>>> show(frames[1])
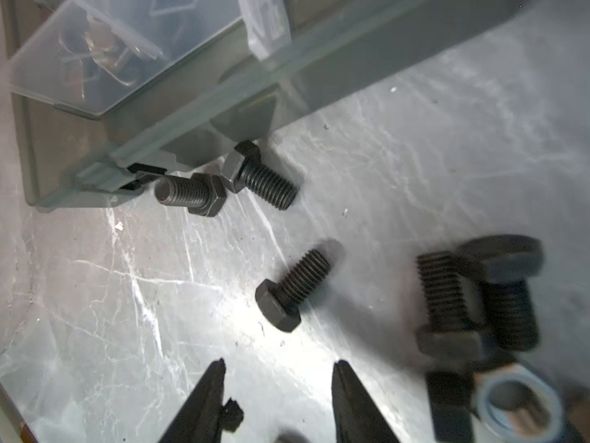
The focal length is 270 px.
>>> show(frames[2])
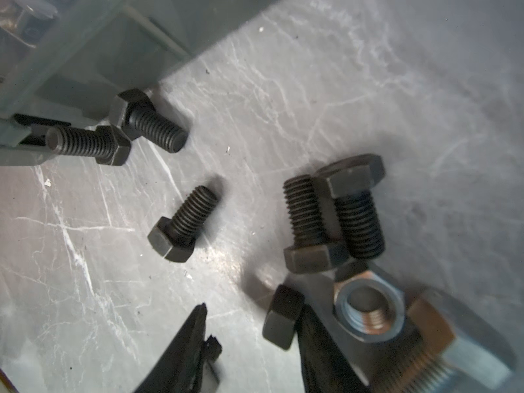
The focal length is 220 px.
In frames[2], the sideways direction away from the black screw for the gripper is right.
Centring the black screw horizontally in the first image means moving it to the left.
